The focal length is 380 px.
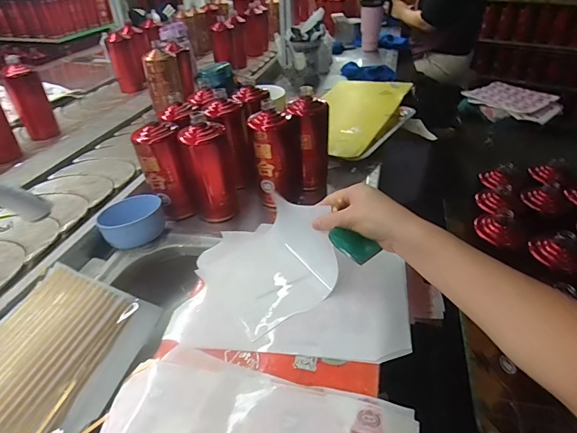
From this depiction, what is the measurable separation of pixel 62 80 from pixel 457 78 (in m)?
1.988

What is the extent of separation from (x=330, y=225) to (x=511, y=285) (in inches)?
8.02

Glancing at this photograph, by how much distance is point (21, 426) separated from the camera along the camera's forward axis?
0.430 m

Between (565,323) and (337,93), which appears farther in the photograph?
(337,93)

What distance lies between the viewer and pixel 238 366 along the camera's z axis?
0.452 meters

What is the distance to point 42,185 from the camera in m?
0.762

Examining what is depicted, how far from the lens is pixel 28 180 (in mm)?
770

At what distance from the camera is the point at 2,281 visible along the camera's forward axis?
561 mm

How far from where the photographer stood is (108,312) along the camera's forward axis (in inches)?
22.72

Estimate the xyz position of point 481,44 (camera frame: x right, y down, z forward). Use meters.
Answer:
(1.062, -0.946, 2.075)

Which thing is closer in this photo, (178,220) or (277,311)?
(277,311)

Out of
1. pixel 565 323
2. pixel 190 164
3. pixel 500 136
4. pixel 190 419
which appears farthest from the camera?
pixel 500 136

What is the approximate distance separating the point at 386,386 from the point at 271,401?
463mm

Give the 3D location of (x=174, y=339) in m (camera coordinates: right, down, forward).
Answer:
(-0.149, 0.161, 0.490)

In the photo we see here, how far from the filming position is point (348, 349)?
0.464 metres

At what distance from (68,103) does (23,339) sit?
82.3 centimetres

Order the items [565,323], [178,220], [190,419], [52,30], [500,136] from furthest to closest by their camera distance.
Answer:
[500,136], [52,30], [178,220], [190,419], [565,323]

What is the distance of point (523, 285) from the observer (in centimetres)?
35.3

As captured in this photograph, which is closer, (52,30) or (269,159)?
(269,159)

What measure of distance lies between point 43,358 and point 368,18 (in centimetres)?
146.6

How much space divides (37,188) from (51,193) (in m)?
0.041

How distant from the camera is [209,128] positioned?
2.050 ft

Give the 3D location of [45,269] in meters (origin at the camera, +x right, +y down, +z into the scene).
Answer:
(-0.368, 0.080, 0.570)
